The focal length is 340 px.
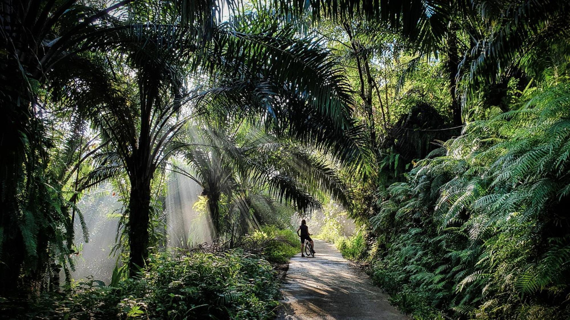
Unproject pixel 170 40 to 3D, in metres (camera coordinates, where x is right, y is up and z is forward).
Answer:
(-1.58, 1.65, 4.68)

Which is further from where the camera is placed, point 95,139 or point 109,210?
point 109,210

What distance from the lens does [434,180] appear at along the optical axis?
5.77 meters

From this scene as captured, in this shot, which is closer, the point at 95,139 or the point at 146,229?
the point at 146,229

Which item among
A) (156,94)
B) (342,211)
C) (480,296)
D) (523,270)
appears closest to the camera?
(523,270)

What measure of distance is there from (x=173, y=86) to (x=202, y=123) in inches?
93.4

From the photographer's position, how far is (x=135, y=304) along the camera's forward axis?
3389 millimetres

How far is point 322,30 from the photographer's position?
10.9m

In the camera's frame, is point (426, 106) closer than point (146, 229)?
No

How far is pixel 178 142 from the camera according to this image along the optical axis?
8.59 meters

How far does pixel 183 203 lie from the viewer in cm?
2081

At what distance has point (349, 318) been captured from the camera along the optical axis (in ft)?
17.0

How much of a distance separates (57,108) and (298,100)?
4.82 metres

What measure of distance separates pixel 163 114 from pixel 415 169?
17.2 feet

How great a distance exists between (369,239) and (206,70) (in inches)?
319

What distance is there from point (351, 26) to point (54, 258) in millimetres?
8394

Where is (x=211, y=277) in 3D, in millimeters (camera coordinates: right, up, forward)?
(-1007, -1618, 4652)

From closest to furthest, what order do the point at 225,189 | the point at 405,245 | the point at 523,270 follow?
the point at 523,270, the point at 405,245, the point at 225,189

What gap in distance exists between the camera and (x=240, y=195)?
13.1 metres

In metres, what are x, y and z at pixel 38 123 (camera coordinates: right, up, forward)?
(-2.37, 0.35, 3.24)

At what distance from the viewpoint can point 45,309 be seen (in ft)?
9.38

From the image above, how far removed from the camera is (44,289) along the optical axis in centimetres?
361

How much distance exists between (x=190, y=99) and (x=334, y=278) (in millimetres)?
5582
